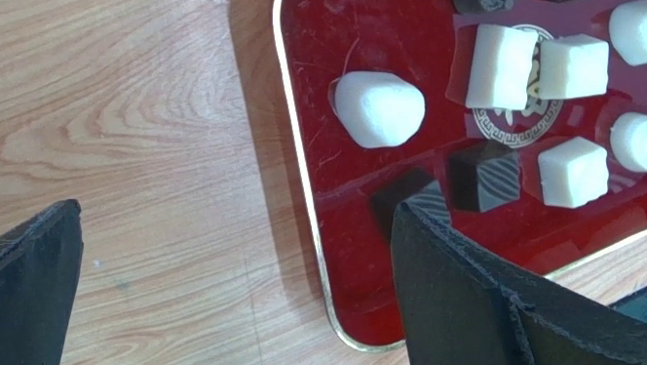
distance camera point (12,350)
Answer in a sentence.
I'd estimate 0.099 m.

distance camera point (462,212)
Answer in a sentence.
I'd estimate 0.294 m.

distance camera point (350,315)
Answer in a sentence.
I'd estimate 0.274 m.

